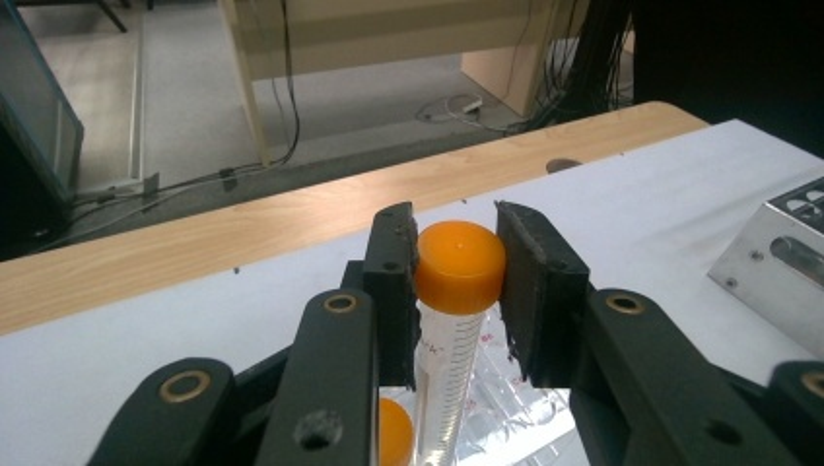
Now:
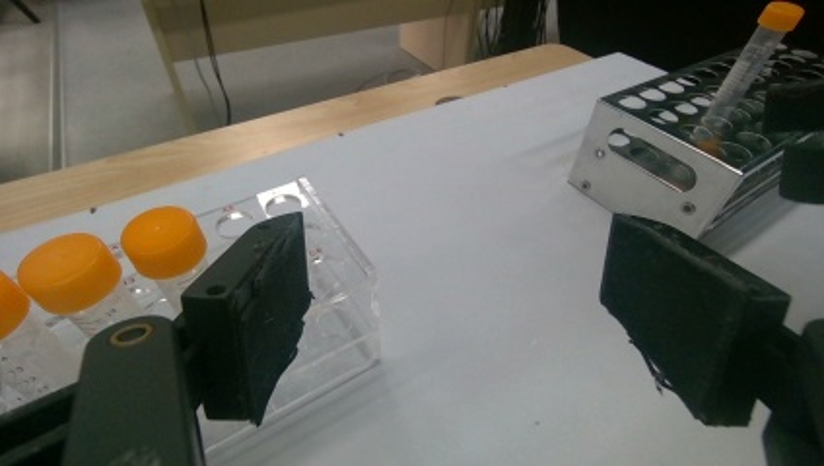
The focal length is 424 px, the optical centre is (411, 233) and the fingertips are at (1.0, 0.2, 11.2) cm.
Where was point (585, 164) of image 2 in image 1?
[735, 262]
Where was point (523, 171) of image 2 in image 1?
[657, 258]
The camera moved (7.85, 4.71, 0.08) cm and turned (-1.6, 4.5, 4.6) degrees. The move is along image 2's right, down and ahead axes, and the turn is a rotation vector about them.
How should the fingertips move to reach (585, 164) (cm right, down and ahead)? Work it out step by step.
Same point in image 1: (735, 262)
Lens distortion: small
With the camera's turn undone = (735, 262) rotated by (1.6, -4.5, -4.6) degrees = (686, 226)
Parallax in x = 686 - 585 = 101 px
Pixels from centre = 686 - 411 = 275 px
Depth = (focal length * move right - pixels from centre * move ahead) / parallax = (424 * 7.85 - 275 * 0.08) / 101 = (3328.4 - 22) / 101 = 3306.4 / 101 = 32.7 cm
Right of the camera ≈ 13.6 cm
Down from the camera ≈ -5.4 cm
Offset = (right, down, depth) - fingertips = (13.6, -5.4, 32.7) - (1.0, 0.2, 11.2) = (12.6, -5.6, 21.5) cm
Is that point where the fingertips would close? no
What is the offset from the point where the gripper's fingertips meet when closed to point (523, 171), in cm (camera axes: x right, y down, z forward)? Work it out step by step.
Same point in image 1: (657, 258)
Lens distortion: small
With the camera's turn undone = (657, 258) rotated by (1.6, -4.5, -4.6) degrees = (615, 228)
Parallax in x = 615 - 523 = 92 px
Pixels from centre = 615 - 411 = 204 px
Depth = (focal length * move right - pixels from centre * move ahead) / parallax = (424 * 7.85 - 204 * 0.08) / 92 = (3328.4 - 16.32) / 92 = 3312.08 / 92 = 36.0 cm
Right of the camera = (x - centre x) * depth / focal length = (523 - 411) * 36.0 / 424 = 9.5 cm
Down from the camera = (y - centre y) * depth / focal length = (171 - 233) * 36.0 / 424 = -5.3 cm
Offset = (right, down, depth) - fingertips = (9.5, -5.3, 36.0) - (1.0, 0.2, 11.2) = (8.5, -5.5, 24.8) cm
Is that point where the fingertips would close? no
